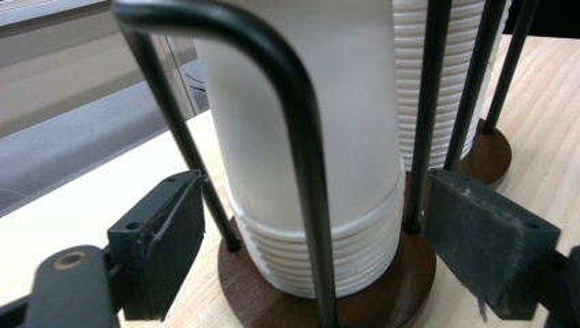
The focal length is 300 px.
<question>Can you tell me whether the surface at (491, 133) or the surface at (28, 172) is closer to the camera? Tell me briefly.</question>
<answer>Looks like the surface at (491, 133).</answer>
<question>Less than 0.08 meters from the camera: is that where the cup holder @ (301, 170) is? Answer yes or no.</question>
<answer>Yes.</answer>
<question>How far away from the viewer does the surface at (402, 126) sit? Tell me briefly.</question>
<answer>Roughly 0.160 meters.</answer>
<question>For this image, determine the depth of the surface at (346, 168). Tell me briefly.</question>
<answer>Its depth is about 0.088 meters.</answer>
